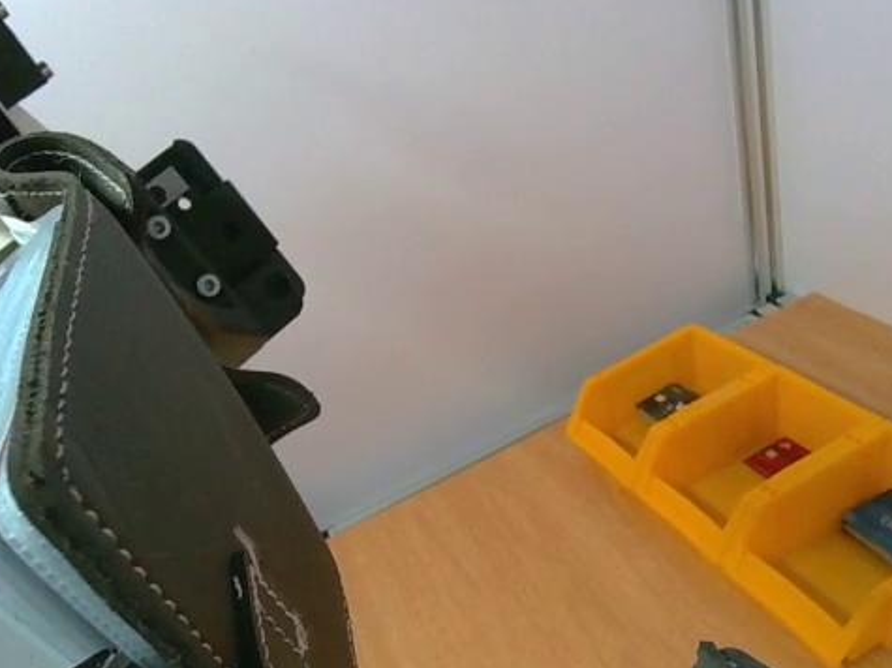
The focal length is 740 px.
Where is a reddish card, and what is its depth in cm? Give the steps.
Location: (785, 445)
Edge pixels: (756, 468), (798, 444)
Size in pixels = √((798 − 756)² + (468 − 444)²) = 48 px
True size ≈ 4.8 cm
Distance from the camera = focal length × true size / size in pixels = 740 × 4.8 / 48 = 74.0 cm
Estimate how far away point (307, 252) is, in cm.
75.3
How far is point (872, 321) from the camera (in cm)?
82.4
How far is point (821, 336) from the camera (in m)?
0.83
